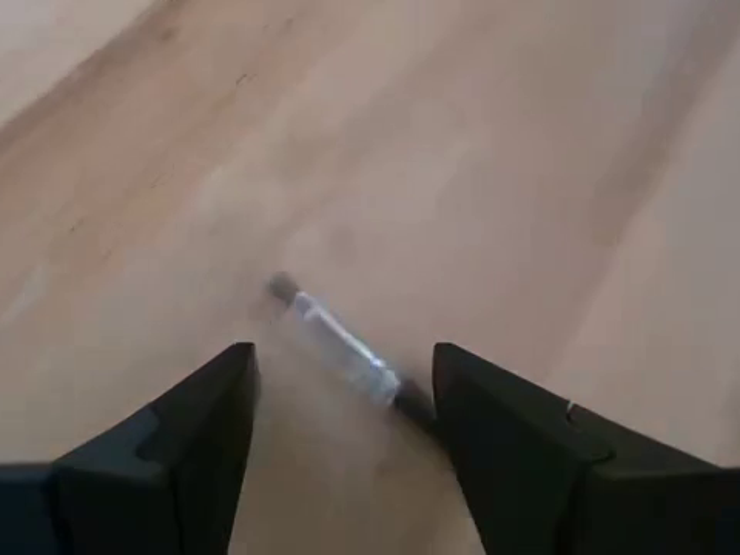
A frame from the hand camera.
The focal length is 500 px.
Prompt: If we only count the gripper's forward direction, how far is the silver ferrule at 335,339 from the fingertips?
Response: 0.010 m.

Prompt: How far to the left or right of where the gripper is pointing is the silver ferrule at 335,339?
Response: 0.002 m to the left.

